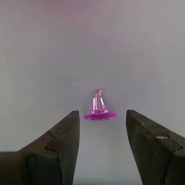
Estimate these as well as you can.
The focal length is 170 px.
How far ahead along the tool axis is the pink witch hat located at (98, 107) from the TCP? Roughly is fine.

roughly 2 cm

